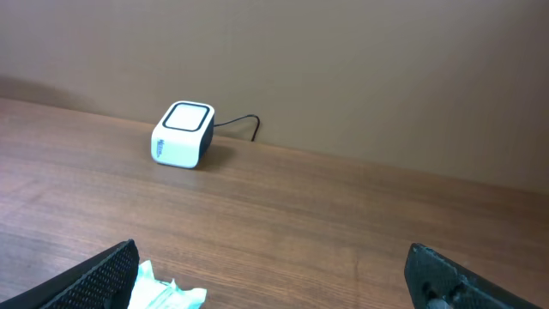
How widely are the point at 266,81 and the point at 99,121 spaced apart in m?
0.400

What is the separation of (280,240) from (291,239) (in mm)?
16

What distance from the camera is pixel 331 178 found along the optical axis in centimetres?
53.0

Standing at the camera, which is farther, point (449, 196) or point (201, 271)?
point (449, 196)

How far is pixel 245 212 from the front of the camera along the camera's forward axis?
0.408 m

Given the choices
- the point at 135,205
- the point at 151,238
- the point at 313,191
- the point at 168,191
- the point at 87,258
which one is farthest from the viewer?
the point at 313,191

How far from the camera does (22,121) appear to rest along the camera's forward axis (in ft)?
1.952

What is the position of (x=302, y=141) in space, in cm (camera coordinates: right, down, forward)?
(6.8, -2.8, 62.8)

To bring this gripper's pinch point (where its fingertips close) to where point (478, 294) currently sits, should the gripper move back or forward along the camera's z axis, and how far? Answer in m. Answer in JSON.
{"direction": "back", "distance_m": 0.032}

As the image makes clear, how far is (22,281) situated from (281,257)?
265 millimetres

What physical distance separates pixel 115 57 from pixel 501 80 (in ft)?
2.592

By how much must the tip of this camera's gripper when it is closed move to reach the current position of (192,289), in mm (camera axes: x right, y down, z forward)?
(-81, 105, 189)

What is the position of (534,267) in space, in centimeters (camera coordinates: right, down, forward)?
(36.0, 15.6, 37.9)

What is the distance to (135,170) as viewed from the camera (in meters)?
0.476

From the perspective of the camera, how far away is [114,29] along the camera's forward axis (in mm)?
596

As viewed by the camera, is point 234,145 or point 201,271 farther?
point 234,145

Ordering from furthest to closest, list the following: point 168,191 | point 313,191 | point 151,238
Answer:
point 313,191
point 168,191
point 151,238

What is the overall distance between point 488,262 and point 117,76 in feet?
2.550

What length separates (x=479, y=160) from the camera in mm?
577

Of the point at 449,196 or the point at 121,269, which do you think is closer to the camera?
the point at 121,269

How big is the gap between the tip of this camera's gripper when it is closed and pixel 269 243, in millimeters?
274

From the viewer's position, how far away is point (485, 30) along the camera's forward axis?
483mm

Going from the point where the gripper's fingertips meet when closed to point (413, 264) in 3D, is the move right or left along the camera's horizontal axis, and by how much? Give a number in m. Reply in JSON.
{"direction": "right", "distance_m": 0.046}

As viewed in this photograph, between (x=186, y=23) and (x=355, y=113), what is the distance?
0.394 metres

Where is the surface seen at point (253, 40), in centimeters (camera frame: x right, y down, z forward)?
(-3.7, -22.6, 55.6)

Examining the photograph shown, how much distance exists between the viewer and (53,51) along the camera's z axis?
642 millimetres

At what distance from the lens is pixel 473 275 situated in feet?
0.227
